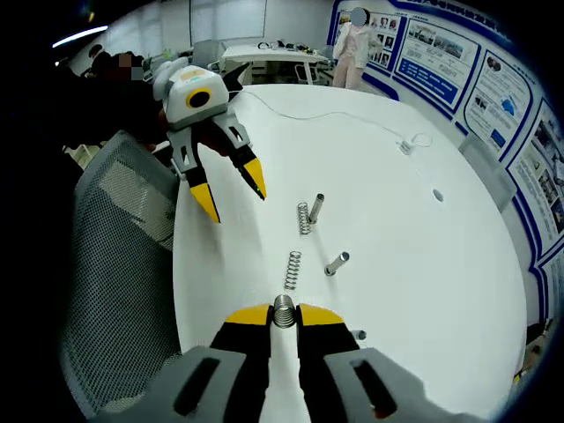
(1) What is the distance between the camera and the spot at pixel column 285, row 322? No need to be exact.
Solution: about 0.11 m
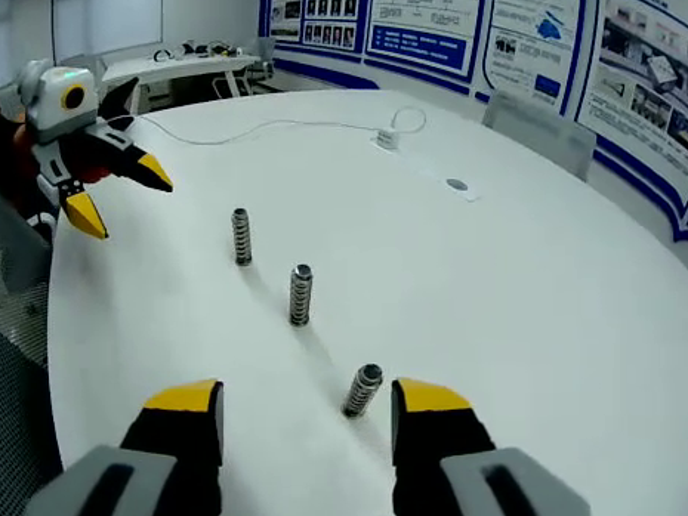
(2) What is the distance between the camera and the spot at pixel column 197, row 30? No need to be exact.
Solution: about 3.19 m
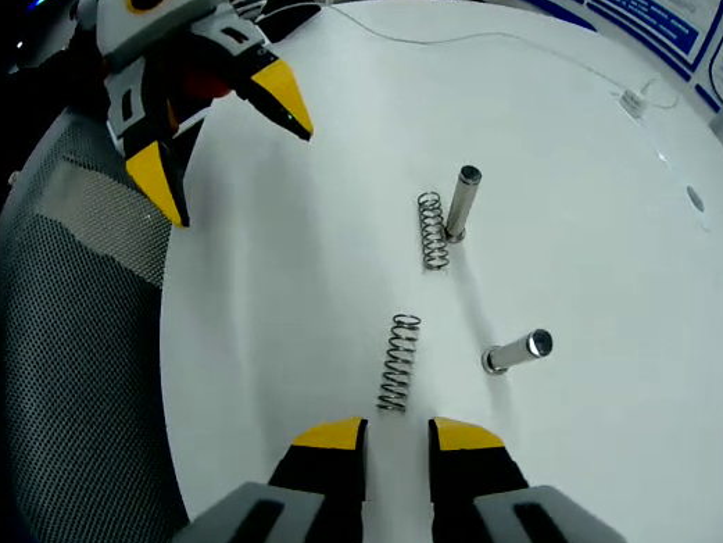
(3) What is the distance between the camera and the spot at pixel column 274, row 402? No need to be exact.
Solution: about 0.15 m
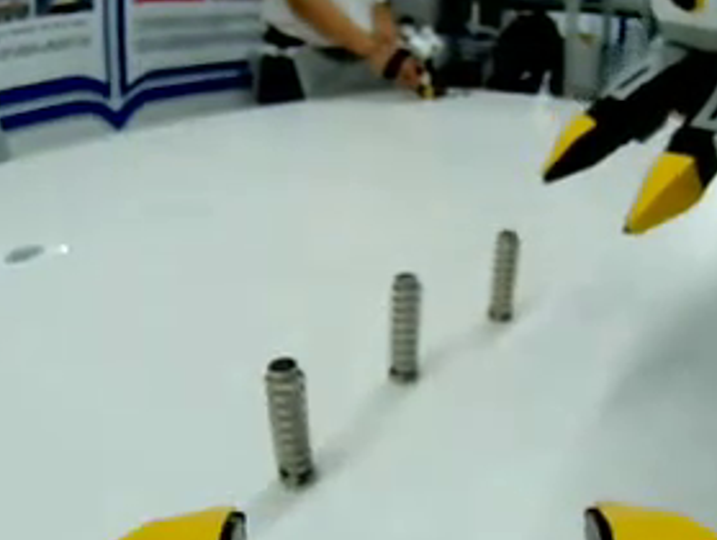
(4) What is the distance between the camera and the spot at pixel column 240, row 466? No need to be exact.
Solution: about 0.23 m
